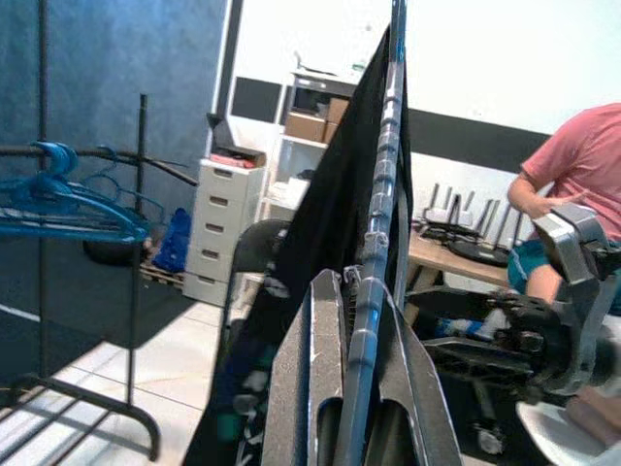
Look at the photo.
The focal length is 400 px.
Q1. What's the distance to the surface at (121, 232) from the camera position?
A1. 785 mm

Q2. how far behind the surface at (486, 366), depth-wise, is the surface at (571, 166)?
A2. 826 mm

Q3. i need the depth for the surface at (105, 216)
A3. 776 mm

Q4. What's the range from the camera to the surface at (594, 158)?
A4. 1044 mm

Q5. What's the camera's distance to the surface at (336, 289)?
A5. 87 mm

